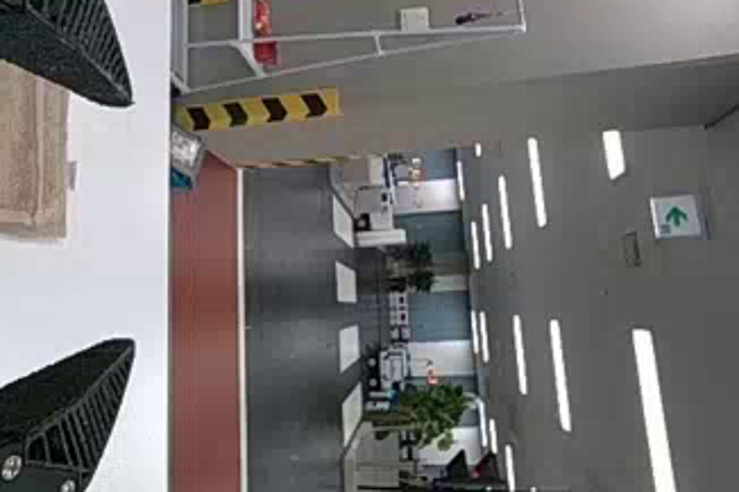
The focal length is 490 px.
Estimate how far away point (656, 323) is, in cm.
339.0
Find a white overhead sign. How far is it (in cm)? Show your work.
Location: (676, 214)
Edges: (676, 198), (678, 237)
Size in the image = sqrt((678 - 676)**2 + (237 - 198)**2) = 39 px
Physical size ~ 21.5 cm
Distance = focal length * physical size / size in the image = 490 * 21.5 / 39 = 270.1 cm
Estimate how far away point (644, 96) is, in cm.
224.4
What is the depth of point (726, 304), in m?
2.602
